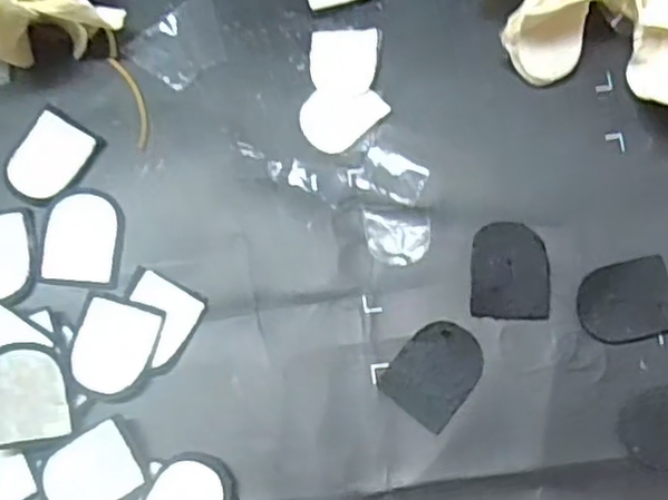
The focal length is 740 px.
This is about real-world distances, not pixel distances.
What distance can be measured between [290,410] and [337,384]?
0.059ft

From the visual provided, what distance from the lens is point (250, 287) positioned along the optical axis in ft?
0.860

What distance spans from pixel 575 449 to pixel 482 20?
16.0 cm

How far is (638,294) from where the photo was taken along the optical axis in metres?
0.245

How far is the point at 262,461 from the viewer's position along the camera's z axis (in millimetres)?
247

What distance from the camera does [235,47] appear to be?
0.930 ft

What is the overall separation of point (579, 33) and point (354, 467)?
0.558ft

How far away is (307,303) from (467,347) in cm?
5.8

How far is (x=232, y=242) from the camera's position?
0.266m

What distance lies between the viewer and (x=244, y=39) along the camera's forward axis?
11.20 inches

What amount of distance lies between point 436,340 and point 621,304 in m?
0.065

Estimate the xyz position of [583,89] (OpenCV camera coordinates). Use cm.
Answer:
(9.2, -5.9, 26.7)

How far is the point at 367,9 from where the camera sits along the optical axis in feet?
0.937

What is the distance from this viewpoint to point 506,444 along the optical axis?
0.791 ft

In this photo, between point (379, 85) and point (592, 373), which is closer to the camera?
point (592, 373)

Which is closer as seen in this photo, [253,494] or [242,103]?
[253,494]

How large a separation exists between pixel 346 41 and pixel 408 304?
102 millimetres

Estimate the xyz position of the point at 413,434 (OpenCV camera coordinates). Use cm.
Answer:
(2.7, 6.2, 24.5)

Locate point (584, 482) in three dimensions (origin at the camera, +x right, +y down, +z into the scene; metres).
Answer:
(0.084, 0.078, 0.236)

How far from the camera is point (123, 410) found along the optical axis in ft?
0.832
